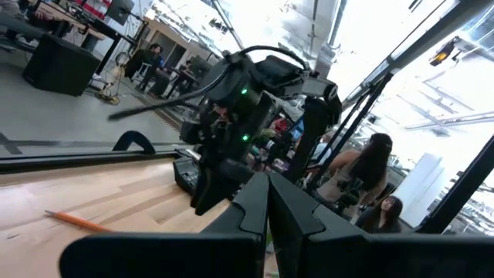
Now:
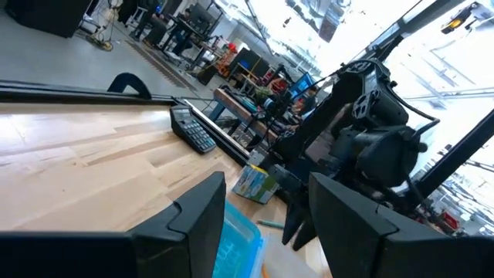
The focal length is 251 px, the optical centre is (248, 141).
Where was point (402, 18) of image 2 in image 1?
[390, 56]
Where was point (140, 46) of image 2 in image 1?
[145, 98]
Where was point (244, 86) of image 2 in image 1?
hidden
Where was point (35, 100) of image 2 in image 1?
[46, 167]
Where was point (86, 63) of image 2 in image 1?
[94, 118]
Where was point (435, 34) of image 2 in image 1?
[425, 67]
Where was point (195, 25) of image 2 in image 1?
[196, 74]
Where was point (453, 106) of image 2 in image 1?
[456, 133]
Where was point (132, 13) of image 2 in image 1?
[137, 69]
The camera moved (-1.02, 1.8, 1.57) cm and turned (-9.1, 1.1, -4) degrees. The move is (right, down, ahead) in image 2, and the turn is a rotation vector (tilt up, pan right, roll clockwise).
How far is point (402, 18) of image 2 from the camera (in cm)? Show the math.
Match in image 1: (390, 56)
Lens distortion: small
Without the rotation = (390, 56) rotated by (9.1, -1.1, 4) degrees = (400, 21)
Shift in y = 21 − 18 = 3 px, too small to triangulate
Depth by eye ≈ 245.4 cm
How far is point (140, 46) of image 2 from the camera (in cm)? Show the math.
Match in image 1: (145, 98)
Lens distortion: small
Without the rotation = (145, 98) rotated by (9.1, -1.1, 4) degrees = (140, 47)
Shift in y = 47 − 46 = 1 px, too small to triangulate
Depth by eye ≈ 462.5 cm
